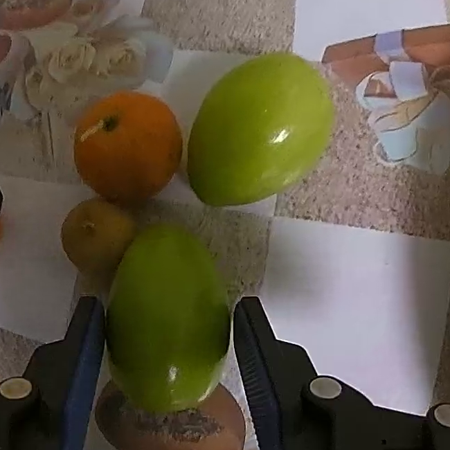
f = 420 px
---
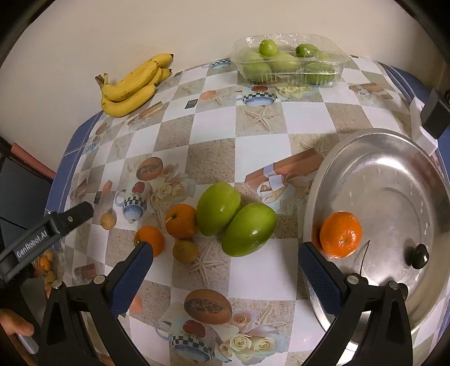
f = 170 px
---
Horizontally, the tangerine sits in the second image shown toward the right.
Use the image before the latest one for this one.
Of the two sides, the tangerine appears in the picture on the left.
